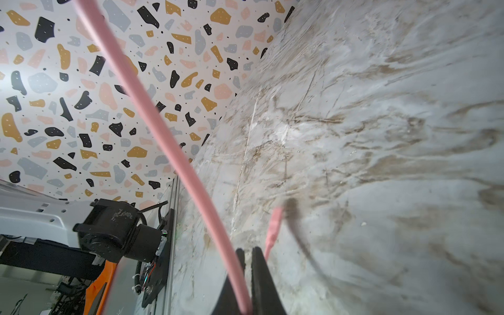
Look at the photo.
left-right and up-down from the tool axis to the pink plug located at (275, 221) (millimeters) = right: 31; down: 56
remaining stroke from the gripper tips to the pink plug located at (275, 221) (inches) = 3
